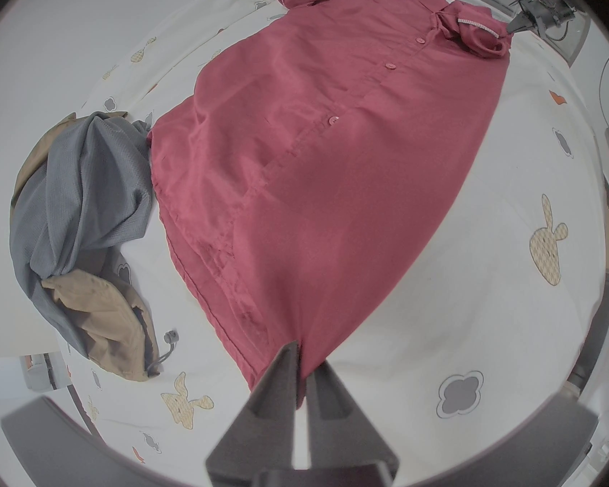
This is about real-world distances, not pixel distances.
The straight-line distance between point 400,101 and point 417,365 is 21.5 cm.
The range from the camera to point 197,322 is 14.5 cm.
The distance of point 318,275 from point 245,250 is about 5.4 cm.
The depth of point 400,101 is 13.3 cm.
Looking through the camera, point 318,275 is about 12.1 cm away.
